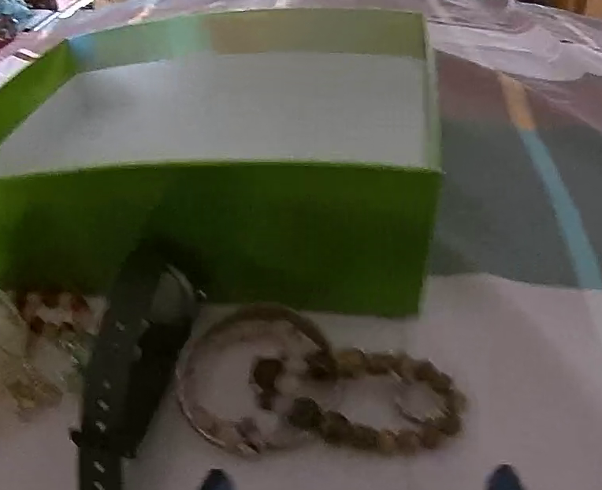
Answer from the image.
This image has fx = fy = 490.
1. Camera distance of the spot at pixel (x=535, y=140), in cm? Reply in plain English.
The depth of the spot at pixel (x=535, y=140) is 30.7 cm.
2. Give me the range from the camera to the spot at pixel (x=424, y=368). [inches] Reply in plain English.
The spot at pixel (x=424, y=368) appears at a camera distance of 6.8 in.
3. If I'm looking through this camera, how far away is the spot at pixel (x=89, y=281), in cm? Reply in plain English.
The spot at pixel (x=89, y=281) has a depth from the camera of 21.2 cm.
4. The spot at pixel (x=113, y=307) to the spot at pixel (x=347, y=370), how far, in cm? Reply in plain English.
Between the spot at pixel (x=113, y=307) and the spot at pixel (x=347, y=370), the distance is 9.0 cm.
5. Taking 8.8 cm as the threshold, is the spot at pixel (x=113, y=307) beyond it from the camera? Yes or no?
Yes.
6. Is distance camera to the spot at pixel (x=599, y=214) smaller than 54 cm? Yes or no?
Yes.
